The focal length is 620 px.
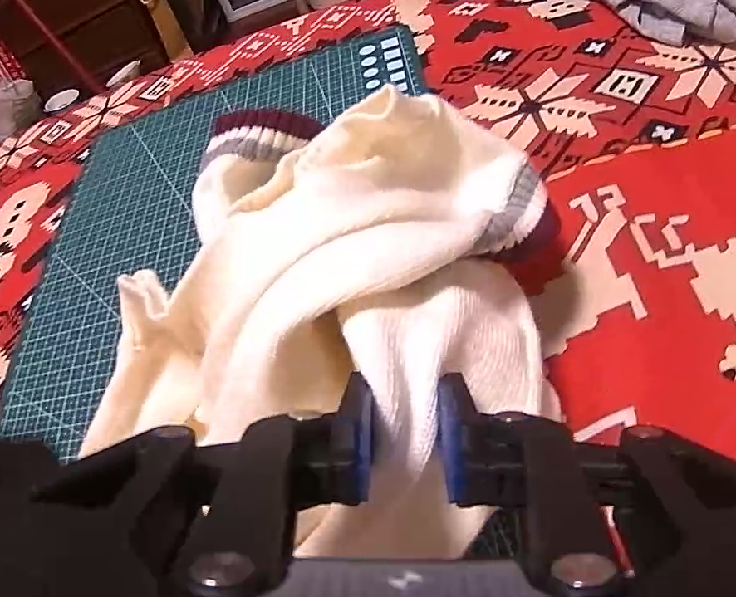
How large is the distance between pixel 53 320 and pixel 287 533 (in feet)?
1.205

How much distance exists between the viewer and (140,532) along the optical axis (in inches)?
2.65

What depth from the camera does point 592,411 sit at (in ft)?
0.766

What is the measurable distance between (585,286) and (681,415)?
0.078 meters

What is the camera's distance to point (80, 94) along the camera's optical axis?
1763 mm

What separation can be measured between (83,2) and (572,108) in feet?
5.765

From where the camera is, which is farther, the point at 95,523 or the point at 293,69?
the point at 293,69

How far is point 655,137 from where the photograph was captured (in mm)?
313

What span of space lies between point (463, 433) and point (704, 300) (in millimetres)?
193

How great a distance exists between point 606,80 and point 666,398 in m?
0.226

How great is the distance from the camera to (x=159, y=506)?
7.5 centimetres

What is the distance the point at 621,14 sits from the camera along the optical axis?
0.386 m

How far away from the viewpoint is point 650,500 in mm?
73

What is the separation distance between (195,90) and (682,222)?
42.8 cm

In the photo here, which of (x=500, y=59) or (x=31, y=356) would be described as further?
(x=500, y=59)

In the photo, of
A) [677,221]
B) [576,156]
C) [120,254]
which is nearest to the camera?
[677,221]

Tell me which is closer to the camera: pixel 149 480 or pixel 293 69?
pixel 149 480

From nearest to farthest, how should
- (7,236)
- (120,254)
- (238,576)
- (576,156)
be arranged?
(238,576) → (576,156) → (120,254) → (7,236)

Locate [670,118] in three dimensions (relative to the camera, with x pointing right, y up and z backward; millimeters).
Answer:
(178, 104, -320)

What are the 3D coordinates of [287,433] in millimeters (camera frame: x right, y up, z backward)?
(-13, -21, -96)

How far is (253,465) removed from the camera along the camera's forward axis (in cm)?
8.5

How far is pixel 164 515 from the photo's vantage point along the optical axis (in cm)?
7.5

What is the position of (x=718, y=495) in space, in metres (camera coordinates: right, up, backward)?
(0.048, -0.029, -0.073)
